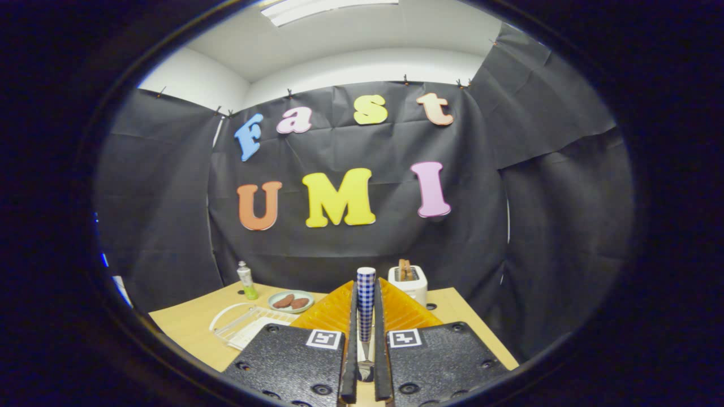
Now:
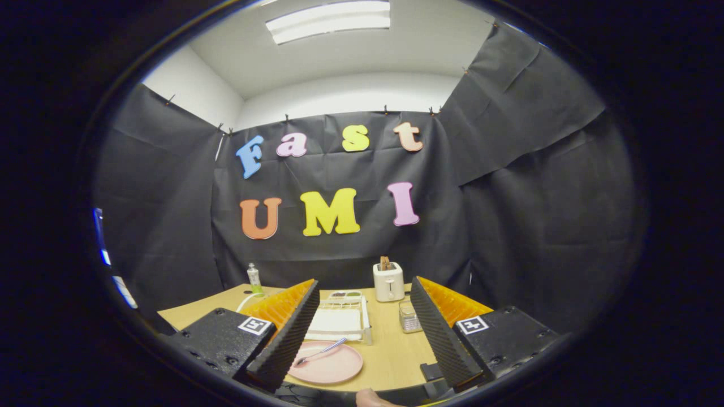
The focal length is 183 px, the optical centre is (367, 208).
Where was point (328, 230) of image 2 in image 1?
[336, 221]
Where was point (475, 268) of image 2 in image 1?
[509, 273]
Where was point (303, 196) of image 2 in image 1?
[306, 179]
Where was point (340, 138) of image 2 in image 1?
[351, 109]
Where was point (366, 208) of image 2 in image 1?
[384, 193]
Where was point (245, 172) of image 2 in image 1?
[243, 154]
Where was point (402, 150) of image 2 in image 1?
[428, 124]
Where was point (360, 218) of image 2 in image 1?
[375, 206]
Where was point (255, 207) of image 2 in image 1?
[253, 193]
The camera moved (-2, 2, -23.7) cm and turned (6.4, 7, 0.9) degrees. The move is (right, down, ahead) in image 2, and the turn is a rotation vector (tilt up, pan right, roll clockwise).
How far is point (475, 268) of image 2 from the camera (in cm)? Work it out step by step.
In image 1: (509, 273)
Lens distortion: too large to triangulate
Depth: about 97.4 cm
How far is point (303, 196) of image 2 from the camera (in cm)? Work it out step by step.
In image 1: (306, 179)
Lens distortion: small
With the camera's turn undone = (306, 179) rotated by (-6.4, -7, -0.9) degrees = (281, 200)
Disparity in x = 281 - 303 = -22 px
Pixels from centre = 281 - 367 = -86 px
Depth = (focal length * move right - pixels from centre * move ahead) / disparity = (183 * (-2) - (-86) * (-23.7)) / (-22) = (-366 - 2038.2) / (-22) = -2404.2 / (-22) = 109.3 cm
